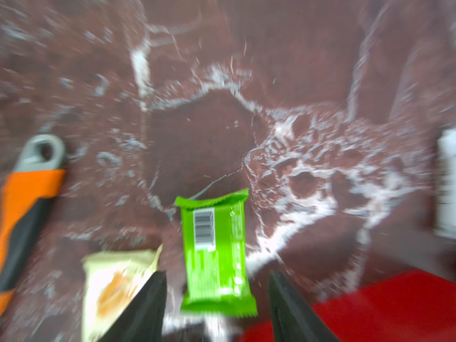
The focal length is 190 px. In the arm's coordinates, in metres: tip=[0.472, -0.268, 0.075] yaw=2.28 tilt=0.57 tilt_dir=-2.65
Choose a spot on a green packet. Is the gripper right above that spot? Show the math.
Green packet: at (215, 236)
Where the gripper would land: (209, 252)
Gap right in the picture ~ 0.005 m
Gap up in the picture ~ 0.010 m
Picture right, in the arm's axes = (cos(yaw), sin(yaw)) = (cos(2.28), sin(2.28)) = (-0.651, 0.759)
Picture up, in the arm's axes = (-sin(yaw), cos(yaw)) = (-0.759, -0.651)
Move = gap right * picture right + gap up * picture up = 0.005 * (-0.651, 0.759) + 0.010 * (-0.759, -0.651) = (-0.011, -0.003) m
Target = tip + move = (0.472, -0.268) + (-0.011, -0.003) = (0.461, -0.271) m
Distance to move = sqrt((-0.011)**2 + (-0.003)**2) = 0.011 m
Lined up (within 0.02 m)? 0.011 < 0.02, so yes
